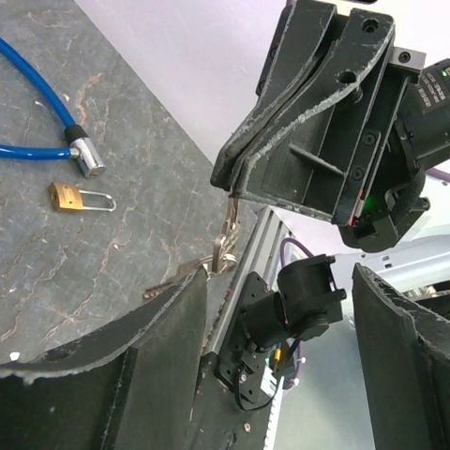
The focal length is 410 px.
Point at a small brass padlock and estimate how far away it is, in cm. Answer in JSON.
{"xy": [65, 192], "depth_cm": 40.9}
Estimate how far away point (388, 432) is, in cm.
10.0
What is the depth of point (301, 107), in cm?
15.9
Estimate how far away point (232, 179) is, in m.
0.132
